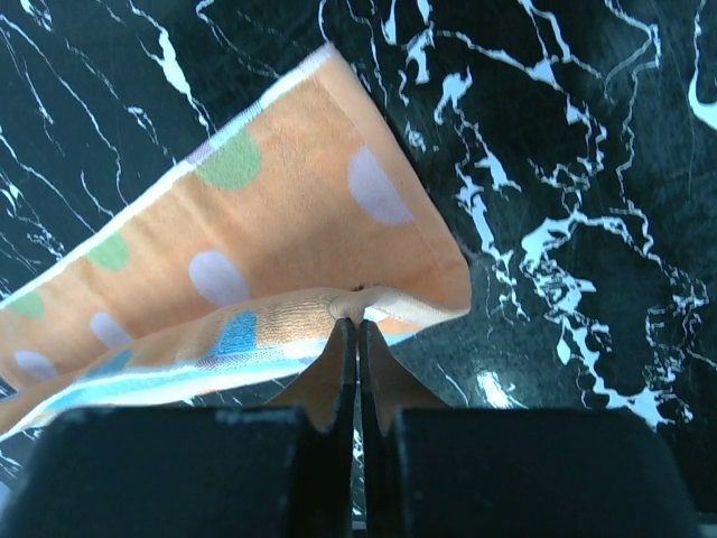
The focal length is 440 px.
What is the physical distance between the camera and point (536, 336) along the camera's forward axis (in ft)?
0.756

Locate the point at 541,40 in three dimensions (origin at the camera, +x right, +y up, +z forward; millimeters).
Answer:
(66, 86, 161)

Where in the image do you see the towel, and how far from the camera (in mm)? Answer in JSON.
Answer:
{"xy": [280, 223], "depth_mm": 239}

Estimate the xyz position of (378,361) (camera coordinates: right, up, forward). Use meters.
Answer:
(0.004, -0.021, 0.107)

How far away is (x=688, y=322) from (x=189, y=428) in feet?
0.769

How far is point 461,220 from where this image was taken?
0.685 ft

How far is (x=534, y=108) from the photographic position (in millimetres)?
173

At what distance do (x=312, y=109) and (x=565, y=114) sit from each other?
0.108 m

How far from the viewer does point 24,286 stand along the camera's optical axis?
355mm

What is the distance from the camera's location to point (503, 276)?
8.55 inches

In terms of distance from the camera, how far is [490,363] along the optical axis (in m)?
0.249

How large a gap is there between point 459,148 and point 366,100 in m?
0.046

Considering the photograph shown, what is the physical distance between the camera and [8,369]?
1.447 feet

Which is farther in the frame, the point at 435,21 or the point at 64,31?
the point at 64,31

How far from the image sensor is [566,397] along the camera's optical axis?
0.245 meters

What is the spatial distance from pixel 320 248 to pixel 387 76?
0.094 meters

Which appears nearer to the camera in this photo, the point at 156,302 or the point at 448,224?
the point at 448,224

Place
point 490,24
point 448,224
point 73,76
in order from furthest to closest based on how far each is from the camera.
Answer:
point 73,76 > point 448,224 > point 490,24
